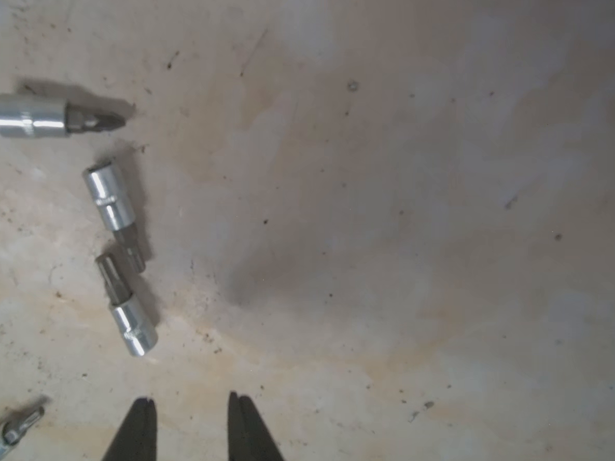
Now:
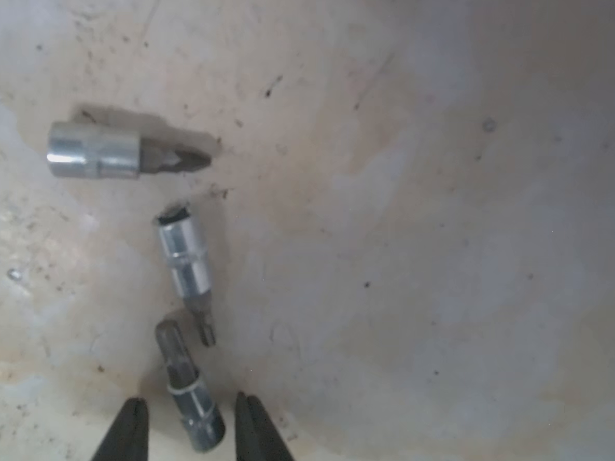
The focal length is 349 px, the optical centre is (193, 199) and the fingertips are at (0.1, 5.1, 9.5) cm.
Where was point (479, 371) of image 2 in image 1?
[367, 294]
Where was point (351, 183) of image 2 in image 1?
[243, 137]
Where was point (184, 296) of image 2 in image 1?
[114, 231]
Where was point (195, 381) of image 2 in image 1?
[128, 300]
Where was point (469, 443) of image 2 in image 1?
[365, 354]
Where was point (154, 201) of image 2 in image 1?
[86, 156]
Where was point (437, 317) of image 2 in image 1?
[326, 248]
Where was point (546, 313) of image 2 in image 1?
[419, 244]
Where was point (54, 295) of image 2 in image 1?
[16, 235]
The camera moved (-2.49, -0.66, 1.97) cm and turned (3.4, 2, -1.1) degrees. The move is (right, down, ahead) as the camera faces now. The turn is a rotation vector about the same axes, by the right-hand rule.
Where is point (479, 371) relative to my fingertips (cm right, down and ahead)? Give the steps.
Match in image 1: (367, 294)
Lens distortion: small
Corrected for the turn = (367, 294) rotated by (-3.4, -2, 1.1) degrees = (353, 318)
Shift in x = 353 - 479 = -126 px
Pixels from centre = 353 - 193 = 160 px
Depth = (focal length * move right - pixels from centre * move ahead) / shift = (349 * (-2.49) - 160 * 1.97) / (-126) = (-869.01 - 315.2) / (-126) = -1184.21 / (-126) = 9.4 cm
Right of the camera: about 7.7 cm
Down from the camera: about 4.3 cm
Offset = (right, down, depth) - fingertips = (7.7, 4.3, 9.4) - (0.1, 5.1, 9.5) = (7.6, -0.8, -0.1) cm
Would closing now pinch that exact spot? no
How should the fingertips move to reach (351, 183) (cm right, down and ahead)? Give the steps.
Match in image 1: (243, 137)
Lens distortion: small
Corrected for the turn = (243, 137) rotated by (-3.4, -2, 1.1) degrees = (231, 159)
Shift in x = 231 - 351 = -120 px
Pixels from centre = 231 - 193 = 38 px
Depth = (focal length * move right - pixels from centre * move ahead) / shift = (349 * (-2.49) - 38 * 1.97) / (-120) = (-869.01 - 74.86) / (-120) = -943.87 / (-120) = 7.9 cm
Right of the camera = (x - centre x) * depth / focal length = (351 - 193) * 7.9 / 349 = 3.6 cm
Down from the camera = (y - centre y) * depth / focal length = (183 - 199) * 7.9 / 349 = -0.4 cm
Offset = (right, down, depth) - fingertips = (3.6, -0.4, 7.9) - (0.1, 5.1, 9.5) = (3.5, -5.5, -1.6) cm
Would closing now pinch that exact spot? no
